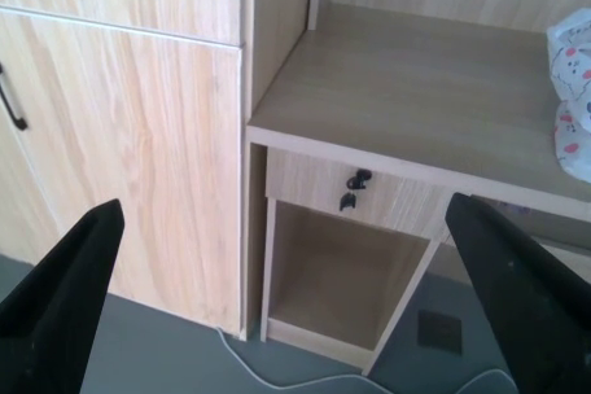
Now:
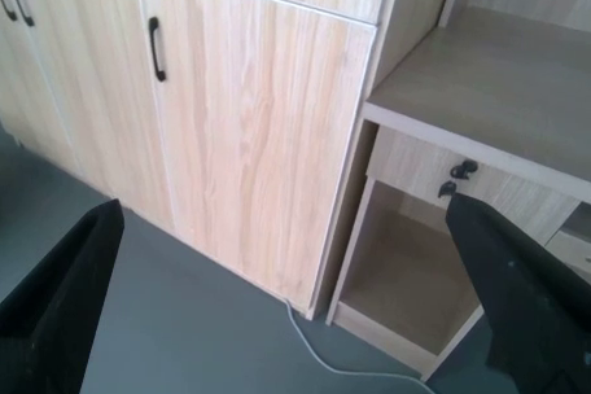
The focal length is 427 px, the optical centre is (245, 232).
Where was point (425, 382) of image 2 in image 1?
[367, 376]
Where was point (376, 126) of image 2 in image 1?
[264, 148]
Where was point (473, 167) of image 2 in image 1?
[368, 176]
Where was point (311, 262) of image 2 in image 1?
[232, 288]
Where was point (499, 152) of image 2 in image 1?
[389, 159]
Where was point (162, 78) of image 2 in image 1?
[23, 126]
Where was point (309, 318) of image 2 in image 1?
[242, 339]
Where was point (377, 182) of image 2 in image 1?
[278, 201]
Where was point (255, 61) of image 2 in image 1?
[122, 97]
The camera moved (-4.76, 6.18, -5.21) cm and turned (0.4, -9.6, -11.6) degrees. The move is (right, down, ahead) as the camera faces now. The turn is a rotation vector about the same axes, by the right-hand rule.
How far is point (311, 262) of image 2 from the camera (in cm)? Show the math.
In image 1: (232, 288)
Lens distortion: small
Without the rotation = (232, 288) rotated by (-0.4, 9.6, 11.6) degrees = (292, 295)
Parallax in y = 295 - 262 = 33 px
Pixels from centre = 295 - 232 = 63 px
Depth = (focal length * move down - pixels from centre * move ahead) / parallax = (427 * 6.18 - 63 * (-5.21)) / 33 = (2638.86 - (-328.23)) / 33 = 2967.09 / 33 = 89.9 cm
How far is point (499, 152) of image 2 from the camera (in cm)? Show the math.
In image 1: (389, 159)
Lens distortion: small
Without the rotation = (389, 159) rotated by (-0.4, 9.6, 11.6) degrees = (486, 197)
Parallax in y = 197 - 152 = 45 px
Pixels from centre = 197 - 232 = -35 px
Depth = (focal length * move down - pixels from centre * move ahead) / parallax = (427 * 6.18 - (-35) * (-5.21)) / 45 = (2638.86 - 182.35) / 45 = 2456.51 / 45 = 54.6 cm
